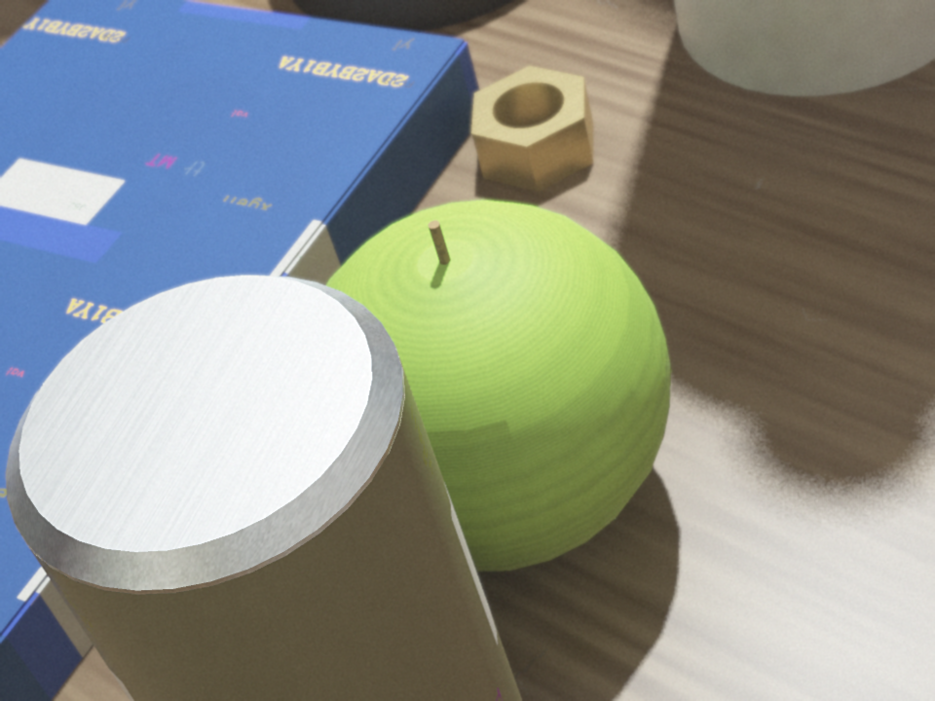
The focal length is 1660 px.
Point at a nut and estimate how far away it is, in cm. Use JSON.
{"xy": [538, 145], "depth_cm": 46.0}
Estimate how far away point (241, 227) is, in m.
0.445
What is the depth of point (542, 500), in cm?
33.7
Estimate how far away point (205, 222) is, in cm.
45.0
